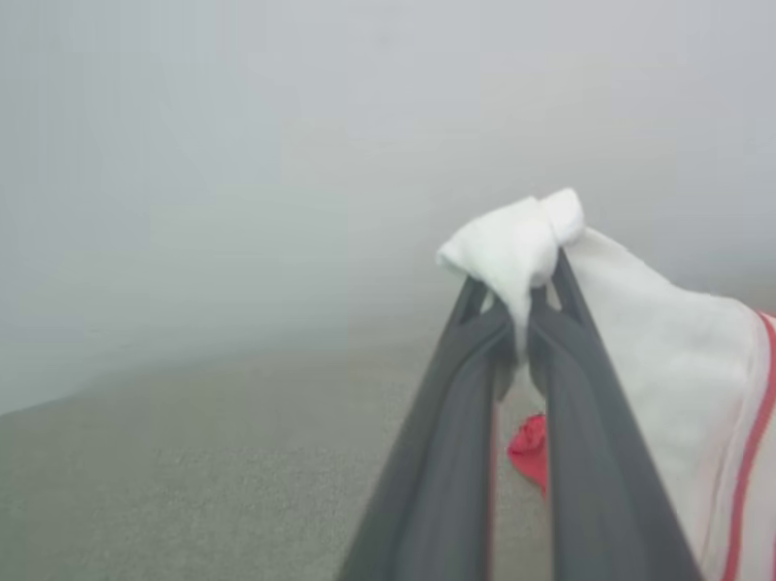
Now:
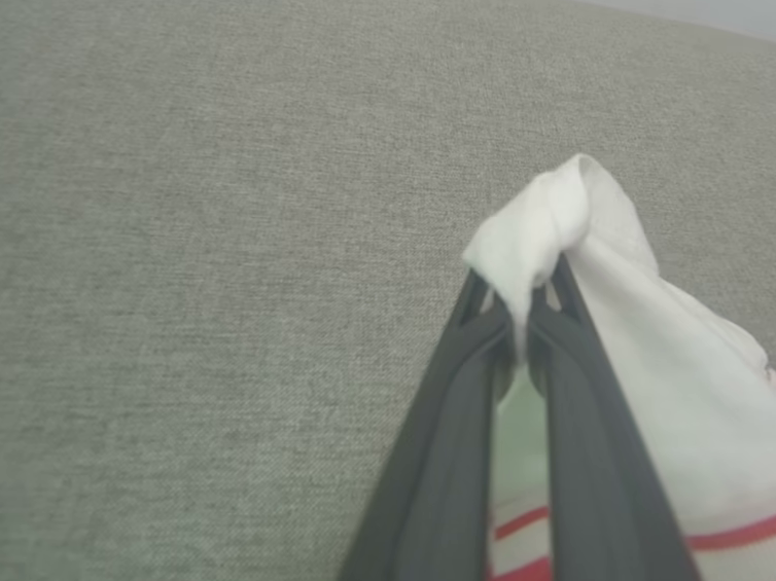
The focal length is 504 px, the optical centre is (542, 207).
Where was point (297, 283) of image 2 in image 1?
out of view
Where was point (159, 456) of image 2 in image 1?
out of view
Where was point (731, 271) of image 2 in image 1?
out of view
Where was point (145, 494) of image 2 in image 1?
out of view
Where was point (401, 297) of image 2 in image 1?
out of view
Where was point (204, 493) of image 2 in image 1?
out of view
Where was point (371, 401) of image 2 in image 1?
out of view
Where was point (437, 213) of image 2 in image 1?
out of view
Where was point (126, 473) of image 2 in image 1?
out of view
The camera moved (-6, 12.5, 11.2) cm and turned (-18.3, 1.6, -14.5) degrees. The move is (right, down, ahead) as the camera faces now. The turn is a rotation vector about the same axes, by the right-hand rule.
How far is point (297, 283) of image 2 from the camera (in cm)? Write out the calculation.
In image 1: out of view, so can't triangulate
Estimated depth ~ 16.4 cm
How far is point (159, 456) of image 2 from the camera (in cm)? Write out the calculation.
In image 1: out of view, so can't triangulate
Estimated depth ~ 12.4 cm
